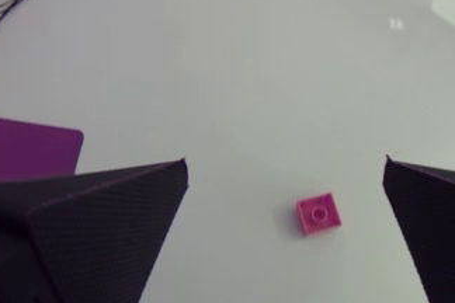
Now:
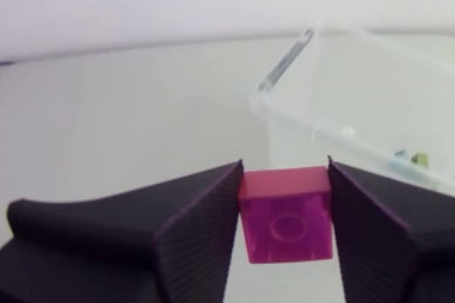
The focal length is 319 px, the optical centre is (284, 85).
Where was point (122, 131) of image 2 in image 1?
out of view
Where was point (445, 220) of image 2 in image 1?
on the gripper
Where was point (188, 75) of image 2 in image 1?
out of view
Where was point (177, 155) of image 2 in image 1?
out of view
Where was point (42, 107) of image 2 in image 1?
out of view
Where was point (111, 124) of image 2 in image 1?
out of view
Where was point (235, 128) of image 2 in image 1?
out of view
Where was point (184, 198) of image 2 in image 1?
on the gripper
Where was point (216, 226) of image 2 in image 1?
on the gripper
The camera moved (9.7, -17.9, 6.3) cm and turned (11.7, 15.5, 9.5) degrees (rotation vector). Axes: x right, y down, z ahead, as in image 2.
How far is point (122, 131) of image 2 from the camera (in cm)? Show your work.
Same point in image 1: out of view, so can't triangulate
Estimated depth ≈ 45.5 cm
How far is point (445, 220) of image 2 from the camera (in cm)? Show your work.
Same point in image 1: it moves with the camera, so can't triangulate
Estimated depth ≈ 4.7 cm
